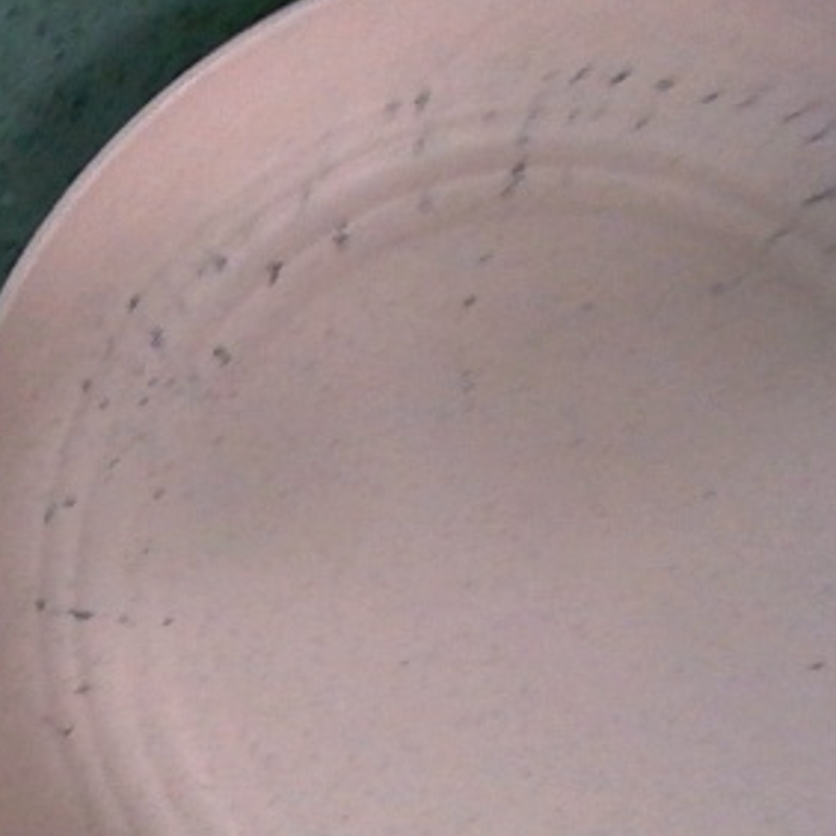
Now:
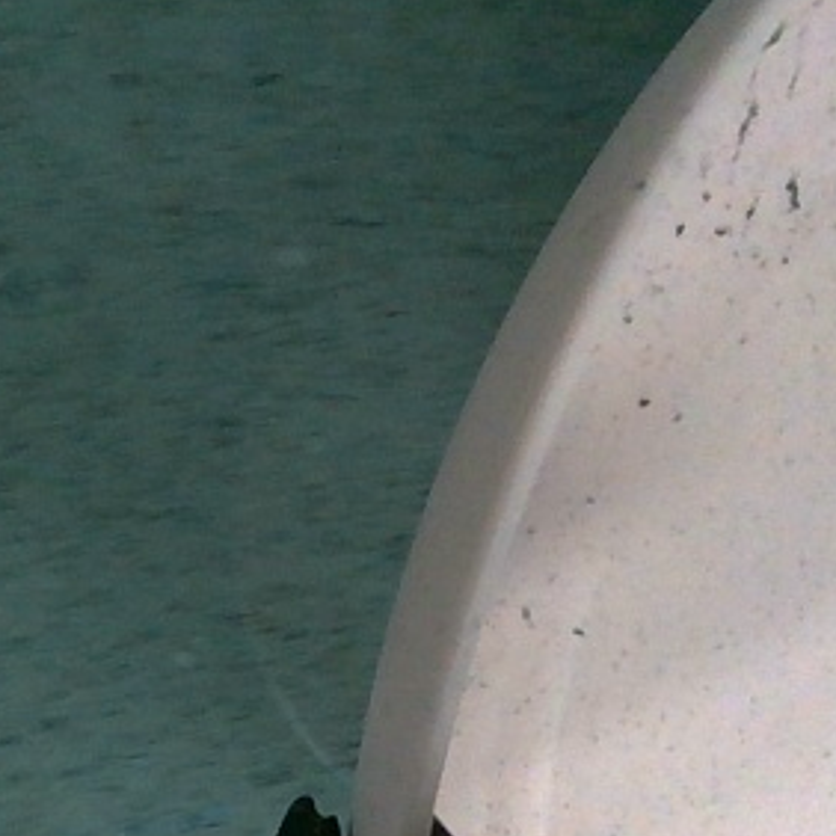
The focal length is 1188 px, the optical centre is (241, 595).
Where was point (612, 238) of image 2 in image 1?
moved
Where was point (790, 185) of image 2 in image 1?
moved
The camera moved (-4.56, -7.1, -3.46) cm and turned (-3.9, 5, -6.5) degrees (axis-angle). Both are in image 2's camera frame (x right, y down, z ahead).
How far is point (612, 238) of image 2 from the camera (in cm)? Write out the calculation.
In image 1: it moved, so can't triangulate
Estimated depth ≈ 7.6 cm
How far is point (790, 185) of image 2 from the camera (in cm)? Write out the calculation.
In image 1: it moved, so can't triangulate
Estimated depth ≈ 10.7 cm
